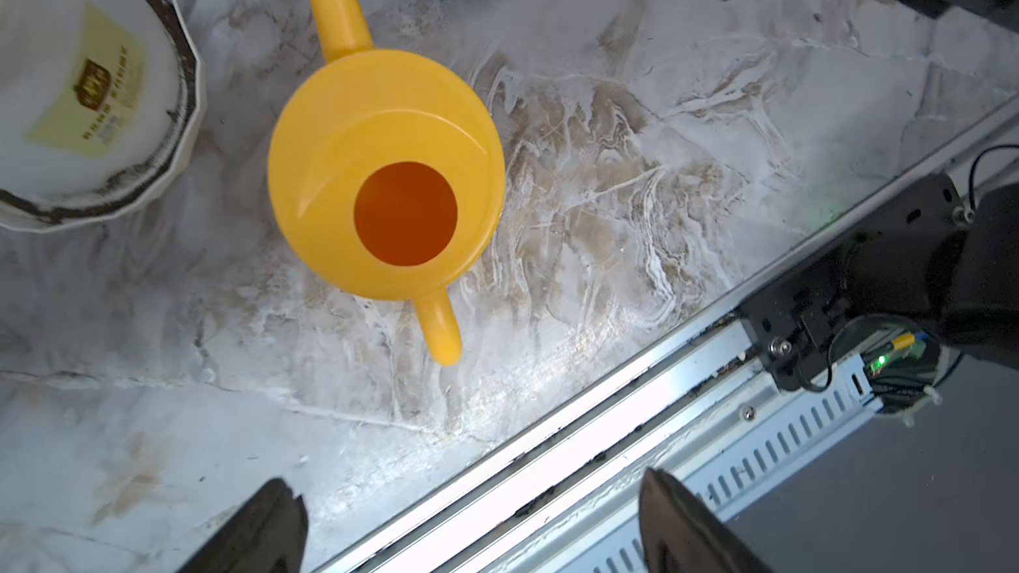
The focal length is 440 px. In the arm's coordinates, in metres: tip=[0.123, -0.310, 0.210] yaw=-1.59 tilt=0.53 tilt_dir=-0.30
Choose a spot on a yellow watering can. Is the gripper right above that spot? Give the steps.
Yellow watering can: pixel (382, 167)
Spot straight below the gripper: (425, 343)
Offset right in the picture ≈ -0.023 m
Offset up in the picture ≈ 0.084 m
Picture right, in the arm's axes = (cos(yaw), sin(yaw)) = (cos(-1.59), sin(-1.59)) = (-0.019, -1.000)
Picture up, in the arm's axes = (-sin(yaw), cos(yaw)) = (1.000, -0.019)
Move = offset right × picture right + offset up × picture up = -0.023 × (-0.019, -1.000) + 0.084 × (1.000, -0.019) = (0.084, 0.021) m
Target = tip + move = (0.123, -0.310) + (0.084, 0.021) = (0.207, -0.289) m
Distance to move = √(0.084² + 0.021²) = 0.087 m
Lined up (within 0.02 m)? 0.087 ≥ 0.02, so no
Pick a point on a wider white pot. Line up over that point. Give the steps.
Wider white pot: pixel (23, 66)
Spot straight below the gripper: (425, 343)
Offset right in the picture ≈ -0.152 m
Offset up in the picture ≈ 0.118 m
Picture right, in the arm's axes = (cos(yaw), sin(yaw)) = (cos(-1.59), sin(-1.59)) = (-0.019, -1.000)
Picture up, in the arm's axes = (-sin(yaw), cos(yaw)) = (1.000, -0.019)
Move = offset right × picture right + offset up × picture up = -0.152 × (-0.019, -1.000) + 0.118 × (1.000, -0.019) = (0.121, 0.150) m
Target = tip + move = (0.123, -0.310) + (0.121, 0.150) = (0.244, -0.160) m
Distance to move = √(0.121² + 0.150²) = 0.193 m
Already lined up (within 0.02 m)? 0.193 ≥ 0.02, so no
